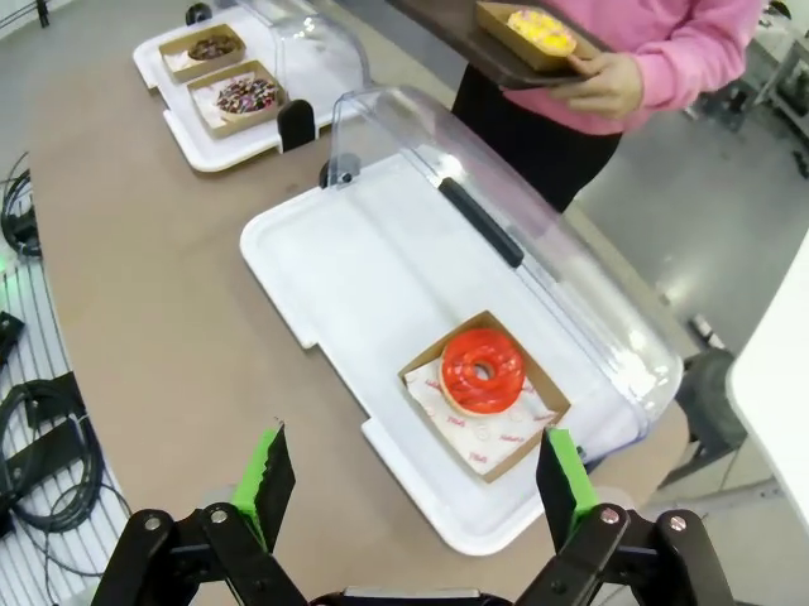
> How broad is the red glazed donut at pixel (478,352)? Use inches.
3.5 in
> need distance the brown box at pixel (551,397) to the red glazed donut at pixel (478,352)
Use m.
0.098 m
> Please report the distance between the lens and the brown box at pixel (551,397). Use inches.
18.7 in
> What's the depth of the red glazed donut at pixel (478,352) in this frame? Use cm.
46.9 cm
